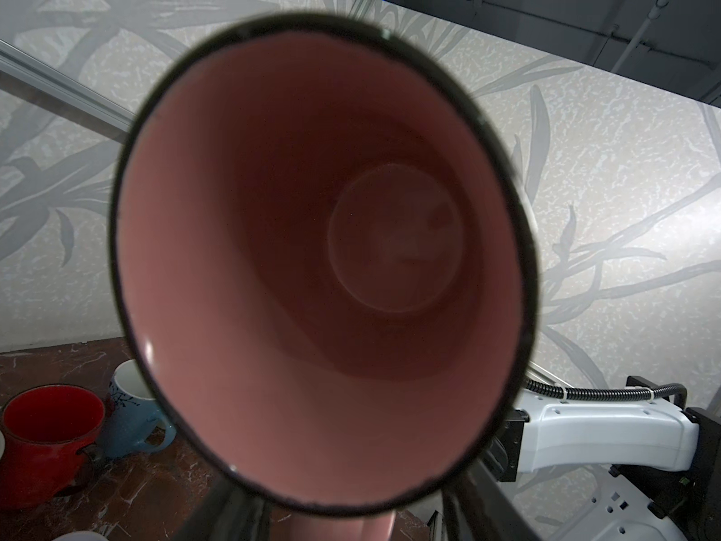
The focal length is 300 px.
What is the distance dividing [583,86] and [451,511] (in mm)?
821

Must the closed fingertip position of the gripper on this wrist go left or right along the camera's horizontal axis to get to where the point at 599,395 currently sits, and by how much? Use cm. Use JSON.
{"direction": "right", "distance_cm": 24.8}

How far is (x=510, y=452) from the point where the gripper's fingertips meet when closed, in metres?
0.234

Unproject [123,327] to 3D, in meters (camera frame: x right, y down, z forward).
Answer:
(-0.051, 0.012, 0.066)

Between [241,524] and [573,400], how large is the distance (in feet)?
1.134

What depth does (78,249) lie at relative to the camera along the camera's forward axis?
520 mm

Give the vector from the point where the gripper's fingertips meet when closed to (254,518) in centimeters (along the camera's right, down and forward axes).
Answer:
(-2.5, 0.6, -2.0)

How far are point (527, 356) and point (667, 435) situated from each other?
0.377 metres

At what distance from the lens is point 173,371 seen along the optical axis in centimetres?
7.0

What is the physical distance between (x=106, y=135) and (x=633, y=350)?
0.992 meters

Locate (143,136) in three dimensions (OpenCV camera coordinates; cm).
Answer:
(-4.4, -2.5, 6.1)

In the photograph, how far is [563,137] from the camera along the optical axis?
0.640m

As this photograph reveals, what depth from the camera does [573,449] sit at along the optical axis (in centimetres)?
28.0

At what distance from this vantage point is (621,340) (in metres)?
0.590

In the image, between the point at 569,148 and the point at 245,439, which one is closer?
the point at 245,439

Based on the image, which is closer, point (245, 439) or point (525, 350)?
point (525, 350)

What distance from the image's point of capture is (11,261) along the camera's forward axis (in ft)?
1.485

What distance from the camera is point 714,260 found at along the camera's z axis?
1.816 feet

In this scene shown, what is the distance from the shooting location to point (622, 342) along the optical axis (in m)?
0.589

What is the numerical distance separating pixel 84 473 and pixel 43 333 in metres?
0.312

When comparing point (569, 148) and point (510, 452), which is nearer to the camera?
point (510, 452)

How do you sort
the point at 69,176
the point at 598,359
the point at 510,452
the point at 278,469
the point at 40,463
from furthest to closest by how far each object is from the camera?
the point at 598,359 > the point at 69,176 > the point at 40,463 > the point at 510,452 > the point at 278,469

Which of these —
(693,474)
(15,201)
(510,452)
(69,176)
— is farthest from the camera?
(69,176)

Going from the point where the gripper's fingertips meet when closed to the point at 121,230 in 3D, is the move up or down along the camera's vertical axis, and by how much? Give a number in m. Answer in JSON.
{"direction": "up", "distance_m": 0.058}

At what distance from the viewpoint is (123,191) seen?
0.205ft

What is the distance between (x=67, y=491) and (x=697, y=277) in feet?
3.311

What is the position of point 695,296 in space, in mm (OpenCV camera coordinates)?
(617, 44, 559)
